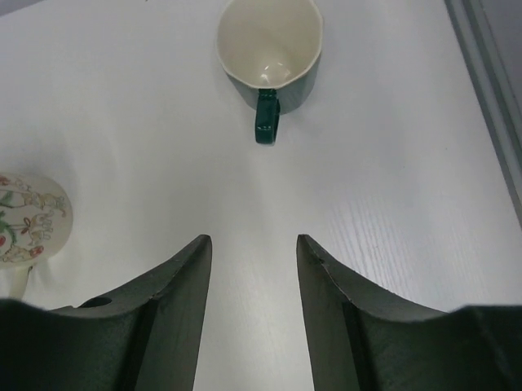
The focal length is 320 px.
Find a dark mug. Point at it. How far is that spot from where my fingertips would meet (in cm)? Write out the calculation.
Where the fingertips would meet: pixel (252, 241), depth ≈ 14.9 cm
Dark mug: pixel (269, 38), depth ≈ 27.0 cm
Ahead = object depth - fingertip depth = 27.0 - 14.9 = 12.1 cm
Right of the fingertips ≈ 1.1 cm
Down from the fingertips ≈ -15.6 cm
Distance = sqrt(ahead^2 + right^2 + down^2) = sqrt(12.1^2 + 1.1^2 + (-15.6)^2) = 19.8 cm
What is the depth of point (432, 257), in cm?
32.1
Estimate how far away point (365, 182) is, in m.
0.33
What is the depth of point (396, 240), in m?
0.33
